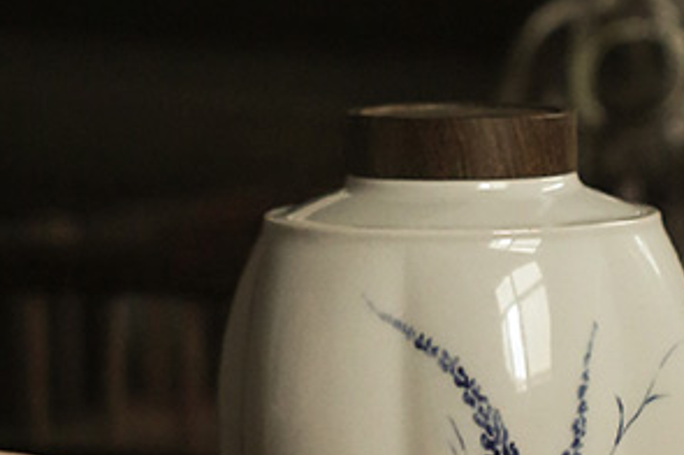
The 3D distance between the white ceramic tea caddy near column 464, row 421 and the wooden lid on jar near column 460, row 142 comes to 67 mm.
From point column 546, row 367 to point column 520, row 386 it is 7 mm.
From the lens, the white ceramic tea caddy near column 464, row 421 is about 1068 mm away.
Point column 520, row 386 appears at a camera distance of 1068 mm.
